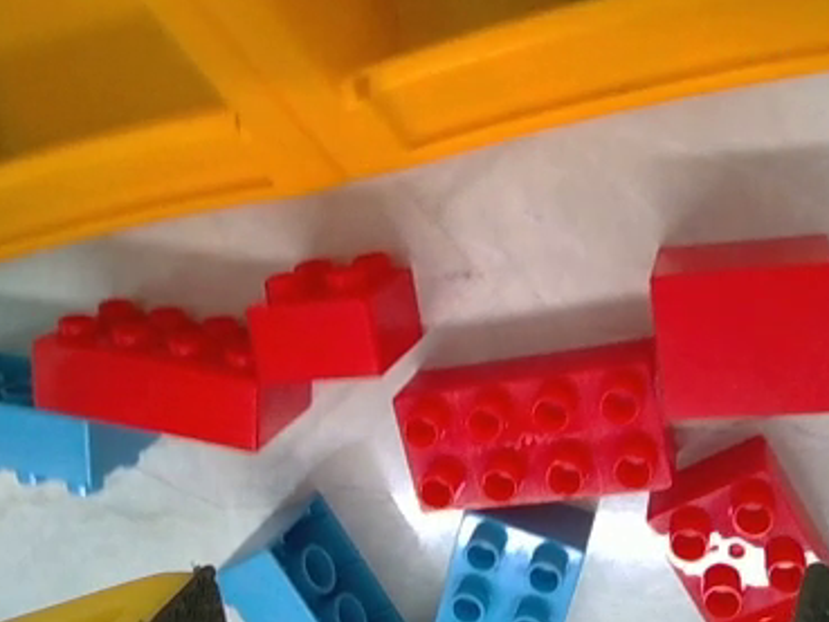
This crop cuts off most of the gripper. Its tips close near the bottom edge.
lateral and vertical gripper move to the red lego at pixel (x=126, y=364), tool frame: left by 0.092 m, down by 0.041 m
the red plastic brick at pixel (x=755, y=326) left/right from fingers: right by 0.051 m
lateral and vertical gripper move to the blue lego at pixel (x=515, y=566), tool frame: right by 0.004 m, down by 0.088 m
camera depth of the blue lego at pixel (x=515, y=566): 0.219 m
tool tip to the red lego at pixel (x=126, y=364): 0.155 m
